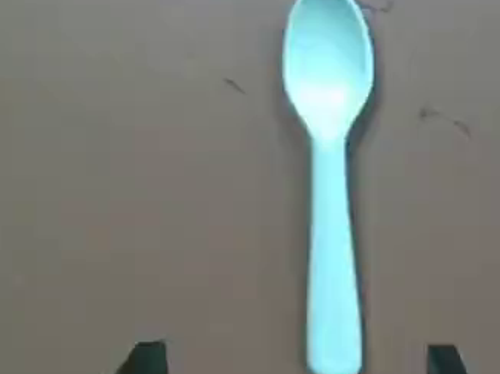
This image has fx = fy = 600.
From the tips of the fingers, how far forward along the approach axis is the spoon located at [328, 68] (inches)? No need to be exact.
About 3 inches
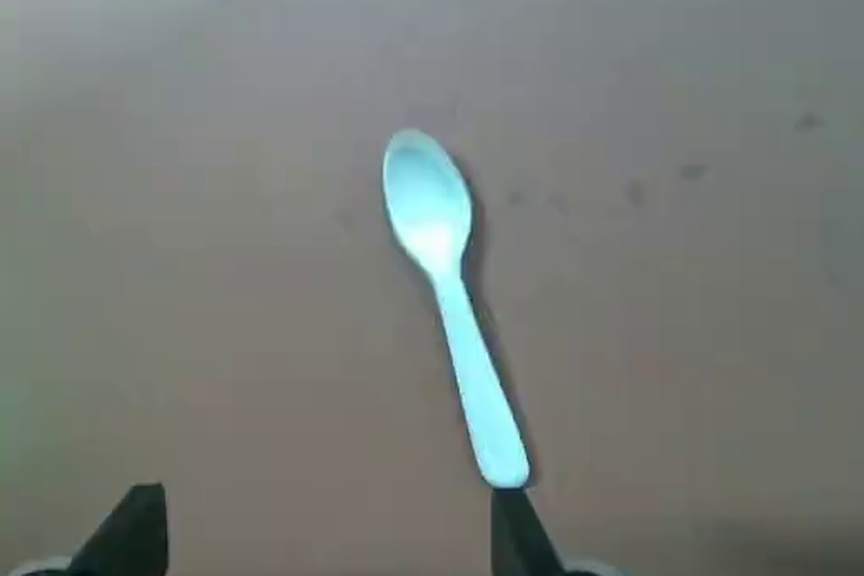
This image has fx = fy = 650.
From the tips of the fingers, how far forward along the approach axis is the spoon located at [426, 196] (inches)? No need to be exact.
About 5 inches
